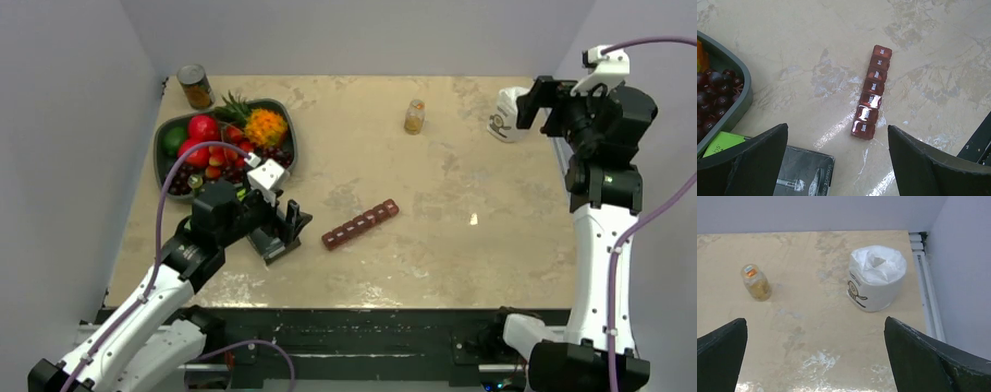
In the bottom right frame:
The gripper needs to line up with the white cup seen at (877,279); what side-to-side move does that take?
Right: 11.3 cm.
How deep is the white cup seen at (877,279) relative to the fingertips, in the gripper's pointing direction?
22.2 cm.
